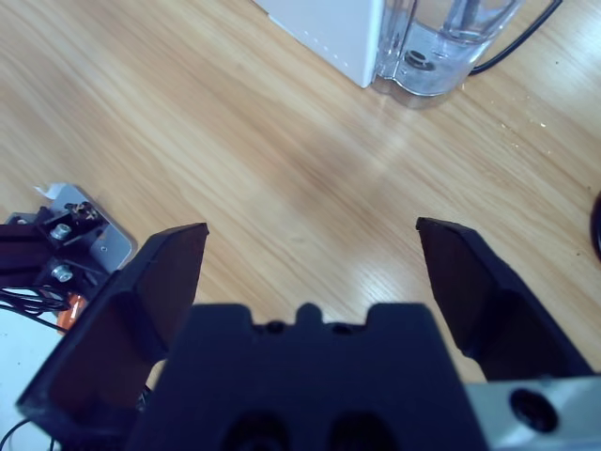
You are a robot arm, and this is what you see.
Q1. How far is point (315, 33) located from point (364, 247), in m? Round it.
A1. 0.20 meters

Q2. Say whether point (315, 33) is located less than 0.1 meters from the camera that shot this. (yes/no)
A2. no

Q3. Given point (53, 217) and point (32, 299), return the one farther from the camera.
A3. point (53, 217)

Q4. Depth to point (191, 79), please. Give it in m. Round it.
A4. 0.29 meters

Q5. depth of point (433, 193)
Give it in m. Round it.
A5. 0.26 meters

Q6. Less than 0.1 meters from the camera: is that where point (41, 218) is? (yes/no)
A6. no

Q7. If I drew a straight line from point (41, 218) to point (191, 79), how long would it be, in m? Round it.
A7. 0.22 meters

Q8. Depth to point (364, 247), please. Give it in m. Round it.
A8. 0.27 meters

